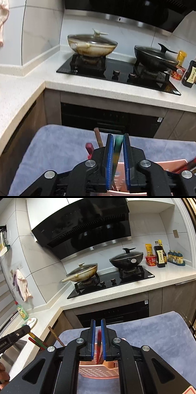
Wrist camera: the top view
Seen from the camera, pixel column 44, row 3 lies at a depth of 58.5 cm.
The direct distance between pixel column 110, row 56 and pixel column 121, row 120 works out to 59.6 cm.
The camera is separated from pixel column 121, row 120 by 72.9 cm.
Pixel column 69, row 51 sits 110.9 cm from the camera.
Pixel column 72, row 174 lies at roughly 6.8 cm from the camera.
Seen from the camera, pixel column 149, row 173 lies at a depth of 6.4 cm.
